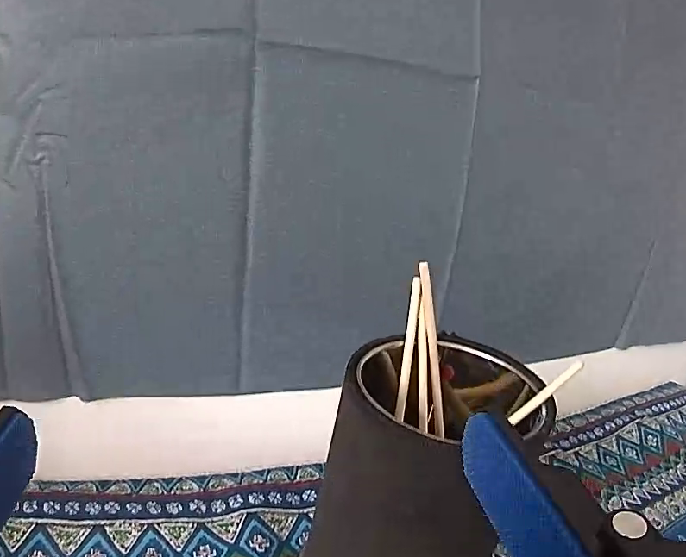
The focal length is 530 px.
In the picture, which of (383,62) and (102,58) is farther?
(383,62)

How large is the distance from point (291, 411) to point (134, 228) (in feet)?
0.752

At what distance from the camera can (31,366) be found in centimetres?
39.3

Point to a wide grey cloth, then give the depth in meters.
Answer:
[249,90], 0.378 meters

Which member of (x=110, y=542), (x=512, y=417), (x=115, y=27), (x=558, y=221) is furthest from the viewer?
(x=558, y=221)

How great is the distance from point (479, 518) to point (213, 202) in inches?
11.68

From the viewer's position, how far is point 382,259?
479 mm

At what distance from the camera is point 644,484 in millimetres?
435

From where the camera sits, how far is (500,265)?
53.8 centimetres

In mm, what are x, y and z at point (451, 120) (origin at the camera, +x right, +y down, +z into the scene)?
(101, -139, 454)

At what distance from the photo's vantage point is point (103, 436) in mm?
429

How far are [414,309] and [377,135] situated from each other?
7.66 inches

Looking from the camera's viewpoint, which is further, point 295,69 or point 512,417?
point 295,69

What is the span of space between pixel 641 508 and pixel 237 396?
1.307ft

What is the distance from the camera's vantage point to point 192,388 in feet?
1.509

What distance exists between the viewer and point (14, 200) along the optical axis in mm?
341

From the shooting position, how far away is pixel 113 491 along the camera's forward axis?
0.332 metres

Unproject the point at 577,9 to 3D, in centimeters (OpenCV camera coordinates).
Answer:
(26.0, -27.6, 47.0)
